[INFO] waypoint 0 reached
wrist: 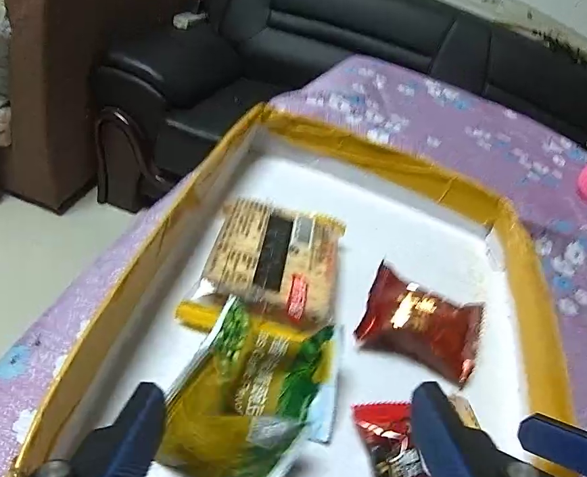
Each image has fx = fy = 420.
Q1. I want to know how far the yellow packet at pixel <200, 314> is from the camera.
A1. 19.3cm

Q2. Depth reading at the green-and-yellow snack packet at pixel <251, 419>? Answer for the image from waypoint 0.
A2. 13.7cm

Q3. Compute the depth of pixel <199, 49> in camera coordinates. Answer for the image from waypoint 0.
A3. 124.1cm

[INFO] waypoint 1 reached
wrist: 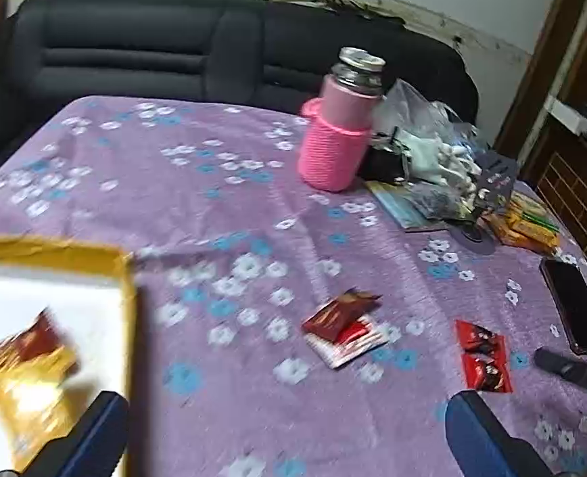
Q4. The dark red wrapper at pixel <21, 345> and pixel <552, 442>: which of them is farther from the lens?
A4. Pixel <552, 442>

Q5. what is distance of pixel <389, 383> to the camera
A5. 32.7cm

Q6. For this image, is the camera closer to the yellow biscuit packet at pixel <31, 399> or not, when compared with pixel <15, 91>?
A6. Yes

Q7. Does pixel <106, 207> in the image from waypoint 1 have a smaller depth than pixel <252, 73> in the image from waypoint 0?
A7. Yes

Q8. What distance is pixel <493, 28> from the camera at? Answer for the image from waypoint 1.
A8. 153.1cm

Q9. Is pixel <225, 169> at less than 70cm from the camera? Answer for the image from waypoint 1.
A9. Yes

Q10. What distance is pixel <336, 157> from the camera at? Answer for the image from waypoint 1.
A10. 50.6cm

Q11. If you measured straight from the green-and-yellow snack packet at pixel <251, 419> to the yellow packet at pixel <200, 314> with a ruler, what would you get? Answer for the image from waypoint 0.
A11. 6.9cm

